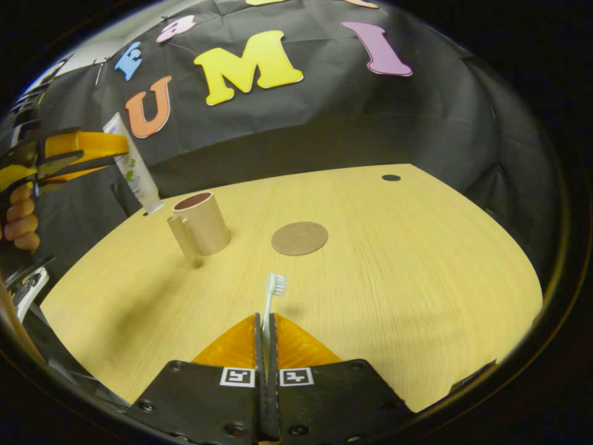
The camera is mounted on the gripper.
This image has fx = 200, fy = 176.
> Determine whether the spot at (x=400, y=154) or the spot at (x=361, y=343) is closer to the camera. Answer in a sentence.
It's the spot at (x=361, y=343).
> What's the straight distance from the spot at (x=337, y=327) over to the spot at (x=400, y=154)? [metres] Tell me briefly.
~0.646 m
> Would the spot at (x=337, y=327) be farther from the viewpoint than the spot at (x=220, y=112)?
No
